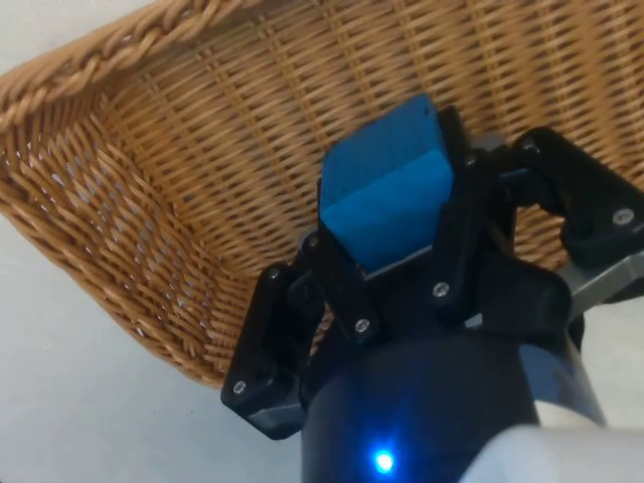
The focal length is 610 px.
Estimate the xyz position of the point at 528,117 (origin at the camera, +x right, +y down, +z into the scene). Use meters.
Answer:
(0.088, -0.058, 0.266)

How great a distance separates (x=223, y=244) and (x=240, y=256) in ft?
0.04

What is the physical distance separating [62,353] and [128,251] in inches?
6.12

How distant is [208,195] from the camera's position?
0.30 m

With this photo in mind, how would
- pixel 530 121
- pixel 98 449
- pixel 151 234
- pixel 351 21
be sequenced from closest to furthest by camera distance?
pixel 351 21 → pixel 530 121 → pixel 151 234 → pixel 98 449

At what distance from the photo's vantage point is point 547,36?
0.801 feet

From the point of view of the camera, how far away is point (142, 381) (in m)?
0.42

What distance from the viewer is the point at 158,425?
1.473 feet

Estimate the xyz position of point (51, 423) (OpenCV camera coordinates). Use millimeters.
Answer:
(-199, 125, 452)

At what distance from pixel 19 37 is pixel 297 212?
14.3 centimetres

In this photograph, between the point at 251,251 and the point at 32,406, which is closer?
the point at 251,251

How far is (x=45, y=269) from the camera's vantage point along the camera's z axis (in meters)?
0.35

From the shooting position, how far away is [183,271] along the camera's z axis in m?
0.31

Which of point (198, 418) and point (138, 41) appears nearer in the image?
point (138, 41)

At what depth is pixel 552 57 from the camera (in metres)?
0.25

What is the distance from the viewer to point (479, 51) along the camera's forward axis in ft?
0.81

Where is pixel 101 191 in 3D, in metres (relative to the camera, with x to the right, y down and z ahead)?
(-0.099, -0.027, 0.272)

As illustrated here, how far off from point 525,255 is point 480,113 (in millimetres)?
72

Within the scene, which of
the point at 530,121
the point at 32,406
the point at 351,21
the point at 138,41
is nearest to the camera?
the point at 138,41

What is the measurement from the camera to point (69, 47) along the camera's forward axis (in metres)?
0.20

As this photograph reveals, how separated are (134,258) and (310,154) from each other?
9.5 centimetres

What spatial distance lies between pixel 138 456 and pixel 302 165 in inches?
12.07

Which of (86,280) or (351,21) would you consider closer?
(351,21)
